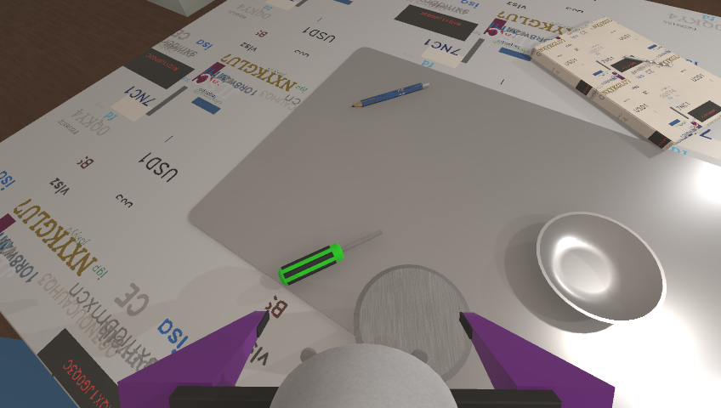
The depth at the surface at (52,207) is 39 cm.
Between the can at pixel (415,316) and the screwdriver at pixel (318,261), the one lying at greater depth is the screwdriver.
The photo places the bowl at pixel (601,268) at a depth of 31 cm.
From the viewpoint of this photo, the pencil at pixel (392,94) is 45 cm away.
